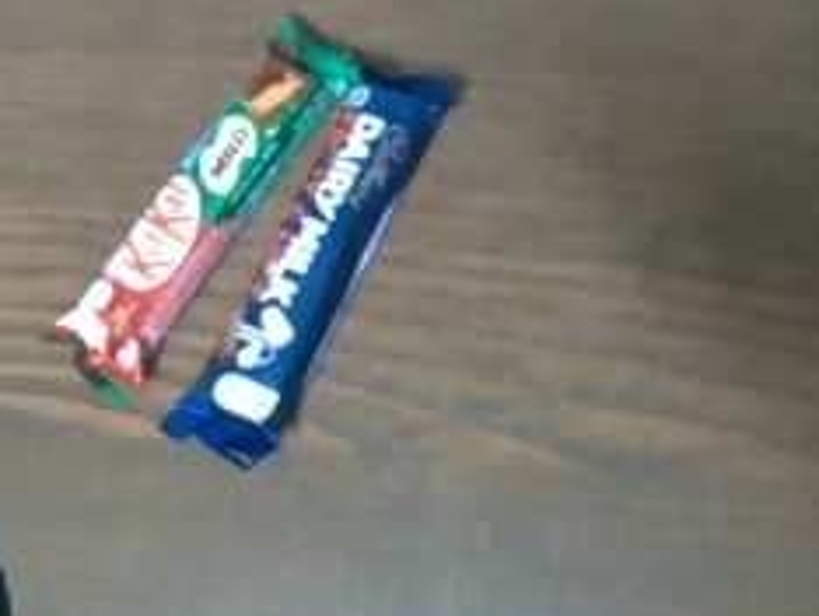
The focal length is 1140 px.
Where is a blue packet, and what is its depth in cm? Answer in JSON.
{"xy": [236, 414], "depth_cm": 36.0}
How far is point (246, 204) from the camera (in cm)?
39.7
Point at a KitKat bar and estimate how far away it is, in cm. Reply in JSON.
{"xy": [120, 323], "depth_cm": 37.6}
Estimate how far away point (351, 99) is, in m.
0.40
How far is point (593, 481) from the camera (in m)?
0.36
